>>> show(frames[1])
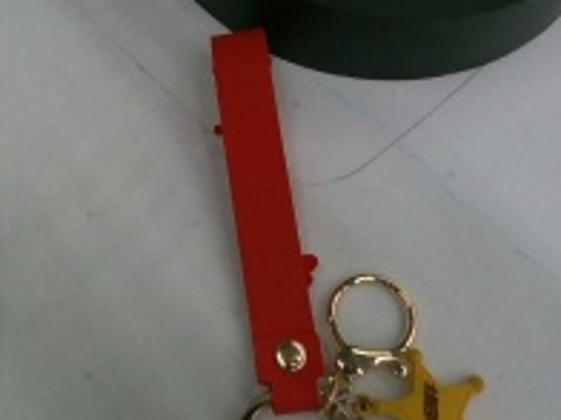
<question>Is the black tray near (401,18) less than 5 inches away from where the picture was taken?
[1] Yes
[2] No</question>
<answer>2</answer>
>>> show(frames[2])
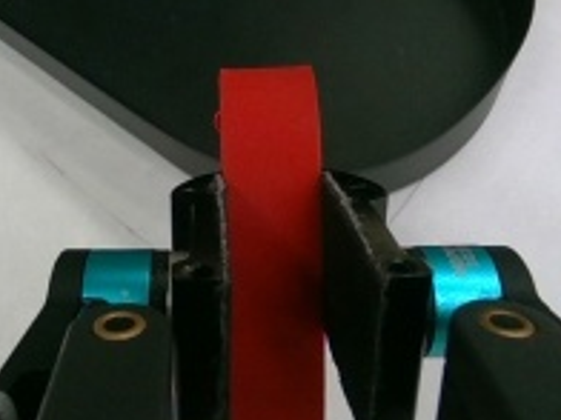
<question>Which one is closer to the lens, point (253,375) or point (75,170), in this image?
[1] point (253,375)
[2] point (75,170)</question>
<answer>1</answer>
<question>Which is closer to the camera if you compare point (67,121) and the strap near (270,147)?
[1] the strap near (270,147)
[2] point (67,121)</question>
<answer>1</answer>
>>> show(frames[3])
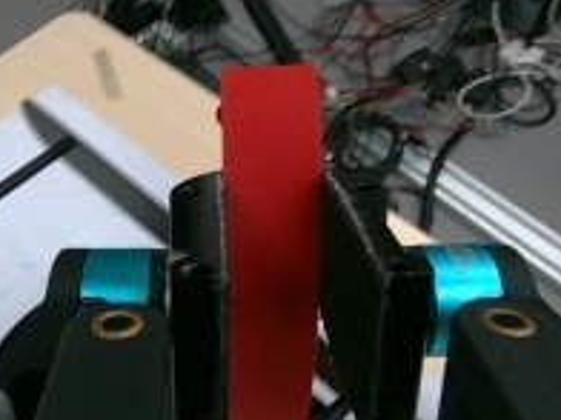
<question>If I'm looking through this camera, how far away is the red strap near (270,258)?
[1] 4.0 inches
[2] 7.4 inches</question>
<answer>1</answer>
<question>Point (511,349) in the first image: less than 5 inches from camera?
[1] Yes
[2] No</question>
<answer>2</answer>
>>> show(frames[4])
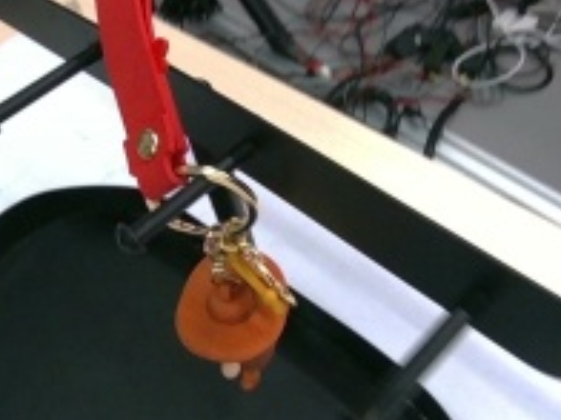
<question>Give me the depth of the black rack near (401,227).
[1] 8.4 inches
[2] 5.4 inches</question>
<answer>2</answer>
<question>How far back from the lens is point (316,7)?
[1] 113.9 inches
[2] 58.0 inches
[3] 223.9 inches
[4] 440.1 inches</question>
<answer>2</answer>
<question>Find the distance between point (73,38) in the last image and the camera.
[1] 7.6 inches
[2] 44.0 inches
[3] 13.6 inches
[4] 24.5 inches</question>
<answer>1</answer>
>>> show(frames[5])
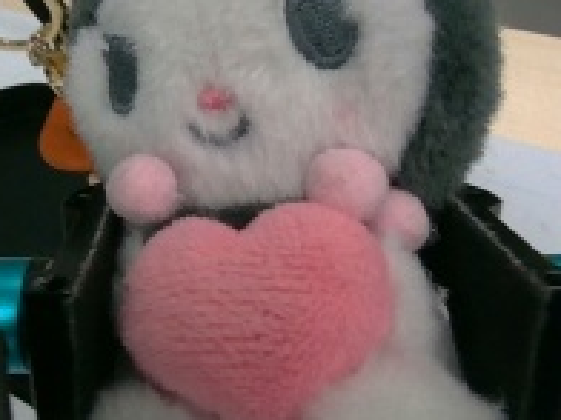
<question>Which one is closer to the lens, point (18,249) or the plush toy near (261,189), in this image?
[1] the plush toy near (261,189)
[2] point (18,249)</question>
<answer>1</answer>
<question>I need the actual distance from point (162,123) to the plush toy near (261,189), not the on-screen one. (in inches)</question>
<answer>0.6 inches</answer>
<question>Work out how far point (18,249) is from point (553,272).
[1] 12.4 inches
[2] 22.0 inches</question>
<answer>1</answer>
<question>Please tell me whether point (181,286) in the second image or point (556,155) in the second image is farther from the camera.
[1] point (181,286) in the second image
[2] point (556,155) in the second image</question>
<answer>2</answer>
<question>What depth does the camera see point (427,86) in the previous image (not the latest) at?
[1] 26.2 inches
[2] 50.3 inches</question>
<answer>2</answer>
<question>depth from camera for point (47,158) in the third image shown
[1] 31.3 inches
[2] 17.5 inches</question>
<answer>2</answer>
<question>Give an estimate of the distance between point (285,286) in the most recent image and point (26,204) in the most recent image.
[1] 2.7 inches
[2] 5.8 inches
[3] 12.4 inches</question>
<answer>3</answer>
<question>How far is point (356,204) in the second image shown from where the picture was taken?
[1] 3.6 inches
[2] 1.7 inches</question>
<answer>1</answer>
